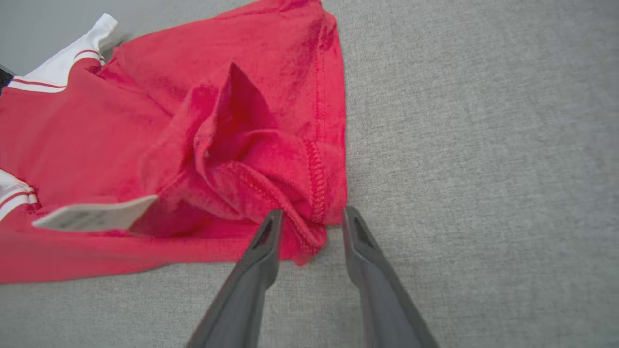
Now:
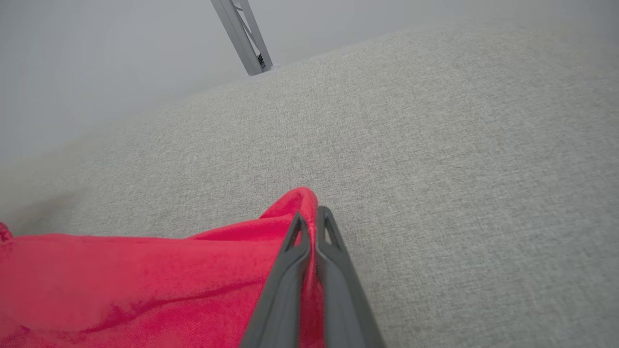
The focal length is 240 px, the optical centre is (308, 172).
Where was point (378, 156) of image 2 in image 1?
out of view
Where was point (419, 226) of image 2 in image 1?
[422, 0]
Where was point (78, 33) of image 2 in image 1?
out of view
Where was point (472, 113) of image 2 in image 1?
out of view
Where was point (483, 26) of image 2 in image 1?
out of view
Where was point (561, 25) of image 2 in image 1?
out of view
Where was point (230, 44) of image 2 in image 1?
out of view
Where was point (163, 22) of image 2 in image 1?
out of view
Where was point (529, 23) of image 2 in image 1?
out of view
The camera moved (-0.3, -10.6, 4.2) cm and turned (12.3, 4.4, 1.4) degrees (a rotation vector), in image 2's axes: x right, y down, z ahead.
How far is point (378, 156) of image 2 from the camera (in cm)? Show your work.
Same point in image 1: out of view, so can't triangulate
Depth ≈ 16.7 cm
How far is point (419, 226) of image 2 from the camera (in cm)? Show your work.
Same point in image 1: (422, 0)
Lens distortion: small
With the camera's turn undone = (422, 0) rotated by (-12.3, -4.4, -1.4) degrees = (386, 70)
Parallax in y = 70 - 226 = -156 px
Pixels from centre = 70 - 172 = -102 px
Depth = (focal length × move down - pixels from centre × move ahead) / parallax = (240 × (-10.6) - (-102) × 4.2) / (-156) = (-2544 - (-428.4)) / (-156) = -2115.6 / (-156) = 13.6 cm
